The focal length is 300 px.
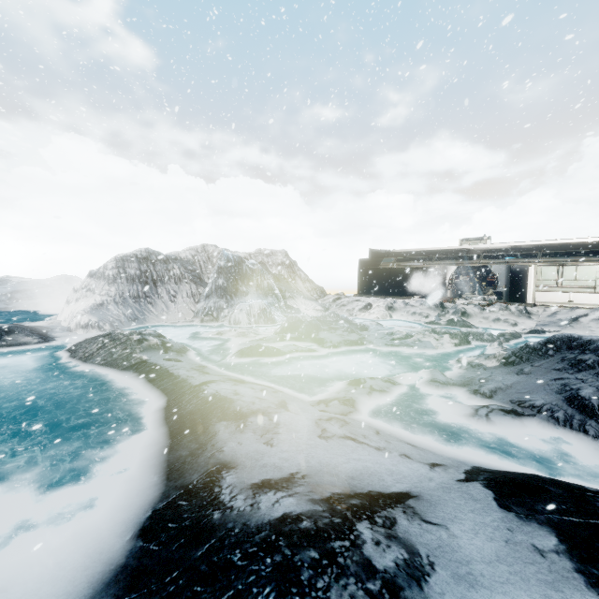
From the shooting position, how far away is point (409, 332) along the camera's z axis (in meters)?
15.0

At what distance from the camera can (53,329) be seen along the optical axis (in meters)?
16.0

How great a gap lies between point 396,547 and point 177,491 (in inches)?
119

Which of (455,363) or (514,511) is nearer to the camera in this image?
(514,511)

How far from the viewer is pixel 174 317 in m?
20.5

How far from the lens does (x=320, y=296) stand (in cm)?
2900

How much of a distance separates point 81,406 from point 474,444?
30.8 feet

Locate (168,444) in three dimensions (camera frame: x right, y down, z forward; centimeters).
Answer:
(-245, 270, 558)

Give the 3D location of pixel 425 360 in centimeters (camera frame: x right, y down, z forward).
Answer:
(474, 231, 1127)

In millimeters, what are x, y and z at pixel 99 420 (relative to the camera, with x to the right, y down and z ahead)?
(-4689, 2844, 7027)

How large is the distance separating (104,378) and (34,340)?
7.39 metres

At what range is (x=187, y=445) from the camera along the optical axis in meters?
5.38

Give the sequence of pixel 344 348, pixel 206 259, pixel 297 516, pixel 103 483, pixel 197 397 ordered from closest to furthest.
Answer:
pixel 297 516 → pixel 103 483 → pixel 197 397 → pixel 344 348 → pixel 206 259

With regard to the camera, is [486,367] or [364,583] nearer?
[364,583]

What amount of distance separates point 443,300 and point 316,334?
13.9 m

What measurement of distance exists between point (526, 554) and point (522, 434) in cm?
408

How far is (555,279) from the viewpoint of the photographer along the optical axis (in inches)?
781

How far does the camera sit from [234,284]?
77.3 feet

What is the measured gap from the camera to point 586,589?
2559 mm

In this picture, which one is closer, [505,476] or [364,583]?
[364,583]

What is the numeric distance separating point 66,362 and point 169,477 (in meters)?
9.12

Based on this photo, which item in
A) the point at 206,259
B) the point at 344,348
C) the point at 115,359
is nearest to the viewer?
the point at 115,359

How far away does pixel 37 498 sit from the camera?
4.58 metres
